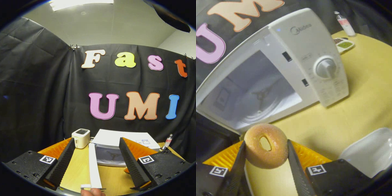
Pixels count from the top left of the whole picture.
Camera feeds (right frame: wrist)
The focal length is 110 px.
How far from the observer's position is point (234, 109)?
0.318 meters

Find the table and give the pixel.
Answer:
(368, 90)

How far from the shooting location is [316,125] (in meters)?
0.261

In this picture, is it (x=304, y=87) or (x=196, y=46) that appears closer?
(x=304, y=87)

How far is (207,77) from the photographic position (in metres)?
0.157

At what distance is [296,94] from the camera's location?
0.976 feet

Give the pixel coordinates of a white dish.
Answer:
(369, 151)

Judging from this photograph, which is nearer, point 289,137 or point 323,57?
point 323,57

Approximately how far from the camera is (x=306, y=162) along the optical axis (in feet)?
0.282

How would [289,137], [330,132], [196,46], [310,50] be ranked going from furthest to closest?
[196,46] → [289,137] → [330,132] → [310,50]

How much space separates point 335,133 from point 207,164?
0.816 feet

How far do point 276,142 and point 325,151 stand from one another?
14.9 cm

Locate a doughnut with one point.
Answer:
(266, 150)

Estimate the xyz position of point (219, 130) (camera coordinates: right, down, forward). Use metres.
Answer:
(-0.232, 0.122, 0.252)

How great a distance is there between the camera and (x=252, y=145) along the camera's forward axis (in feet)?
0.359

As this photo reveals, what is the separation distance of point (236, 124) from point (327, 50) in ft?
1.202

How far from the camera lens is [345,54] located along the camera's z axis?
0.371 m

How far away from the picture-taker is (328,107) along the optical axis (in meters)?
0.277

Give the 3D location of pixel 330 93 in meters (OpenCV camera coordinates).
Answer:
(0.087, -0.011, 0.229)

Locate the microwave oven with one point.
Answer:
(281, 74)

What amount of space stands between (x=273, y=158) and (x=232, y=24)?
66.5cm
